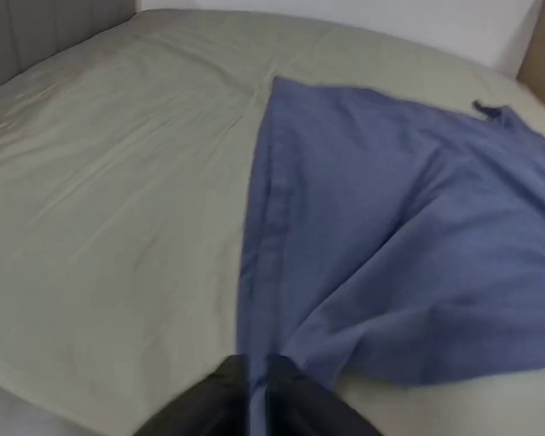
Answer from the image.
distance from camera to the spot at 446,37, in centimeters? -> About 96.8 centimeters
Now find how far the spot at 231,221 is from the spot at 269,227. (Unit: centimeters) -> About 3.4 centimeters
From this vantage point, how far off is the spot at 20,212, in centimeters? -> About 25.5 centimeters
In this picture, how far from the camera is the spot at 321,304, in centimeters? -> About 21.5 centimeters
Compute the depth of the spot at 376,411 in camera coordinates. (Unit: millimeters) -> About 175 millimeters
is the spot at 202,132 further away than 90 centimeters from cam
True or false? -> False
